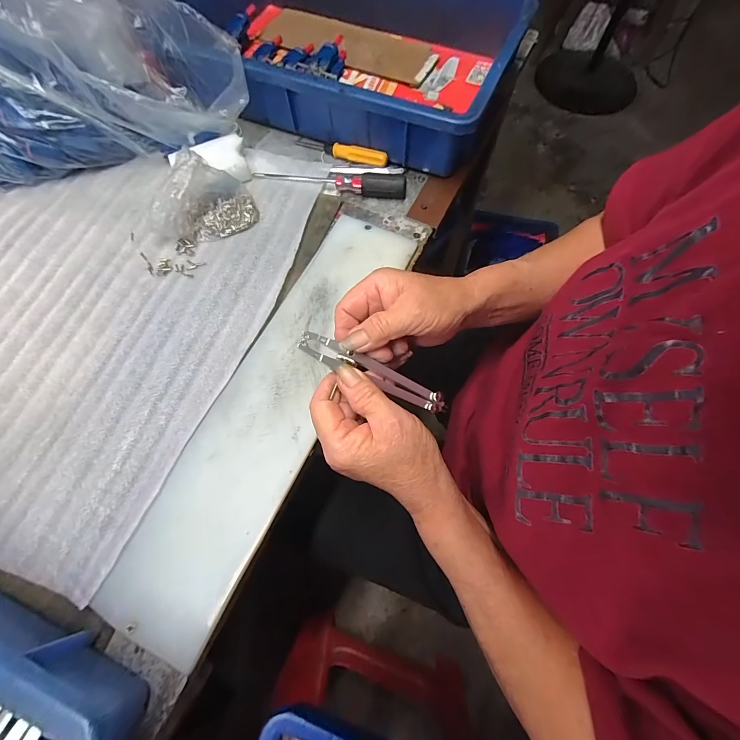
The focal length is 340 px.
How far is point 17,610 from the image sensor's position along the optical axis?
0.232 meters

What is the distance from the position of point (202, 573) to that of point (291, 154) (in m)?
0.457

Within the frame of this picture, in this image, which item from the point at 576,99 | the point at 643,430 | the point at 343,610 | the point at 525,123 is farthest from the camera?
the point at 576,99

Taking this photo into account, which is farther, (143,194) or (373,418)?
(143,194)

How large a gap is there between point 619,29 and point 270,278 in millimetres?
2388

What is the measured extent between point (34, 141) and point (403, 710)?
0.998 metres

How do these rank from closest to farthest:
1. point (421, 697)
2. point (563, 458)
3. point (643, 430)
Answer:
point (643, 430)
point (563, 458)
point (421, 697)

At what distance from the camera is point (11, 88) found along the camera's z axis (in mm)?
350

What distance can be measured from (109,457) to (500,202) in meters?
1.518

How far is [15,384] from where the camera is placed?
1.014 ft

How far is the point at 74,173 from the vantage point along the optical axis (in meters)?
0.407

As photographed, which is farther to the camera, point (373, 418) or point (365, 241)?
point (365, 241)

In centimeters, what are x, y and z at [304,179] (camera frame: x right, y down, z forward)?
(-7.6, -22.4, 40.4)

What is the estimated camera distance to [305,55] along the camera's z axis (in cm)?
49.2

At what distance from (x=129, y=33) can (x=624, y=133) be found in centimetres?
191.1

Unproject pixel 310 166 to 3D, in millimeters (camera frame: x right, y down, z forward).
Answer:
(-72, -246, 417)

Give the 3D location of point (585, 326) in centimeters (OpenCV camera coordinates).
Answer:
(13.7, -2.8, 21.9)

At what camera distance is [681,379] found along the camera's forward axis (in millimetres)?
156

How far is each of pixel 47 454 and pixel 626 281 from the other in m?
0.444

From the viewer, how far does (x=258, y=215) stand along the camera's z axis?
0.384 metres

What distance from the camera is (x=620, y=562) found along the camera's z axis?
0.158 meters

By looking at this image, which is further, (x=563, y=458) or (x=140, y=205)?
(x=140, y=205)

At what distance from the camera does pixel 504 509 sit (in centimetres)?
22.7
